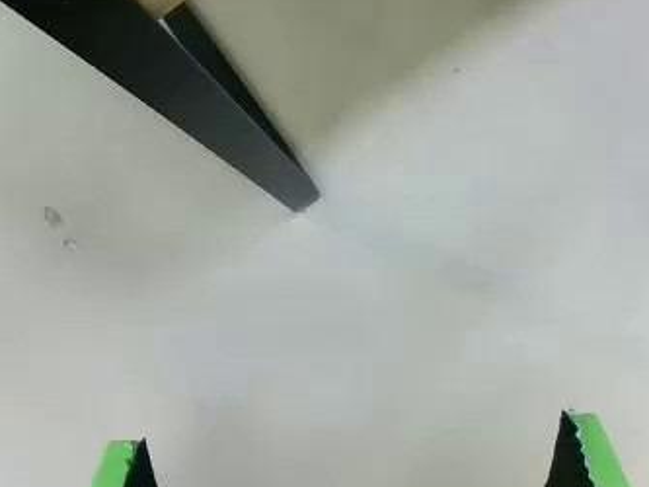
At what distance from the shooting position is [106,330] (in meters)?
0.245

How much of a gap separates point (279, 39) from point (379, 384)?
4.98 inches

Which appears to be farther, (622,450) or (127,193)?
(127,193)

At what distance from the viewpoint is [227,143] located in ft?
0.503

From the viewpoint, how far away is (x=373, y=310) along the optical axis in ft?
0.770

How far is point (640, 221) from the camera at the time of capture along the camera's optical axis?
226 millimetres

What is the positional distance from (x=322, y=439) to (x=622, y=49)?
0.173m

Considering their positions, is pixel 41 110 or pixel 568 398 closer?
pixel 568 398

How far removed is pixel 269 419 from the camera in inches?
9.27

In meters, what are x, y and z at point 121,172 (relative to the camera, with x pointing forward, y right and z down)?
(0.250, -0.074, -0.026)

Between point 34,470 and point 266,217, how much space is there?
0.132 m

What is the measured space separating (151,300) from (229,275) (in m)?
0.030

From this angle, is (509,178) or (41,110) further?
(41,110)

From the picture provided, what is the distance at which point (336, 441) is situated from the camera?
0.232 metres

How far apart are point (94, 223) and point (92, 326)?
0.125 feet

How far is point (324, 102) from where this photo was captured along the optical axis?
24.4 cm

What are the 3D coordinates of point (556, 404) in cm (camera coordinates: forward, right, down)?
(22.4, 7.8, 5.3)

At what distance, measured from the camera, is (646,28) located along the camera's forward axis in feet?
0.761

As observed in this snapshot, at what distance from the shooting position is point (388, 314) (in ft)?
0.768

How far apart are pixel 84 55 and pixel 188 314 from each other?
160 millimetres

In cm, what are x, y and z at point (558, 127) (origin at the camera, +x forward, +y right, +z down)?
(23.3, 8.1, -4.0)
